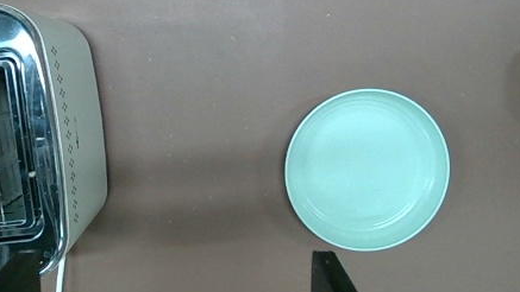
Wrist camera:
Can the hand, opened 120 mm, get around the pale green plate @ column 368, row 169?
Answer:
no
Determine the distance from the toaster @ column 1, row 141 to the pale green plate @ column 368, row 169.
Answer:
419 mm
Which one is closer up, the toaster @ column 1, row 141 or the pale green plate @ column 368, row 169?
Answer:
the toaster
